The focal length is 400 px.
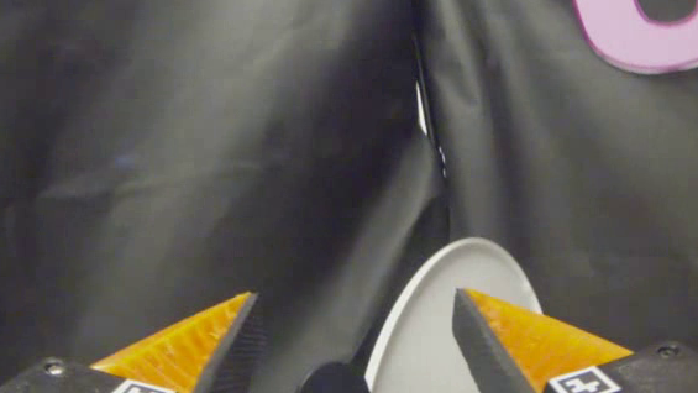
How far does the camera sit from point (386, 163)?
48.8cm

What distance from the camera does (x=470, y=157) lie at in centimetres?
55.5

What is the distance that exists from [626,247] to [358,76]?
0.44 meters

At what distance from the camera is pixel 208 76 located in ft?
1.14

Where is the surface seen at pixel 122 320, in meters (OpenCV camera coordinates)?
(-0.193, 0.136, 0.291)

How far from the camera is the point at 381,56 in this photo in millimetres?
485

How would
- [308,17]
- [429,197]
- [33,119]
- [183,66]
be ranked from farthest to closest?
[429,197] > [308,17] > [183,66] > [33,119]

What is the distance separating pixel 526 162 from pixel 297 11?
0.38m

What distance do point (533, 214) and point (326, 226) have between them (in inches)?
11.62

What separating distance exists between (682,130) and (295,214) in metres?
0.48

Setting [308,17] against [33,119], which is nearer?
[33,119]

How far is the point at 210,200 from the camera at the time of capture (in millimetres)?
343

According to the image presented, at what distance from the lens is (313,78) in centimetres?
41.4

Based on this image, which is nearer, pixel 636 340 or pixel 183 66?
pixel 183 66

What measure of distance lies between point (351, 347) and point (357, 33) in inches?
16.75

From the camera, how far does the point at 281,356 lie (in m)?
0.37

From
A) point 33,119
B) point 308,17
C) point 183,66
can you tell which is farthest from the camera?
point 308,17

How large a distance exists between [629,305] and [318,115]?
0.51 meters

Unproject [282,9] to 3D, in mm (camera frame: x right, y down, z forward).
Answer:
(-77, -235, 393)

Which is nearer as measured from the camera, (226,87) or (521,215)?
(226,87)

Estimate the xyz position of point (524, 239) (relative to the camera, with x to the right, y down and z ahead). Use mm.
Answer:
(247, 80, 531)

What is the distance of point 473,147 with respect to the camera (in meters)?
0.55

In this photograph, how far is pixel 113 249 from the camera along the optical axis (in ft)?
0.97
